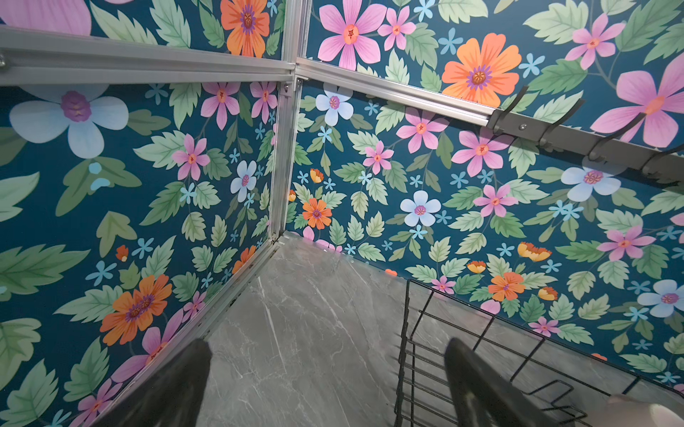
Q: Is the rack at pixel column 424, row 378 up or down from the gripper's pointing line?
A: Move the gripper down.
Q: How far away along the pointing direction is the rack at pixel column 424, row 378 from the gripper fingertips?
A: 19.9 centimeters ahead.
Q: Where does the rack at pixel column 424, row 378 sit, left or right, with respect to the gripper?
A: Confirmed: right.
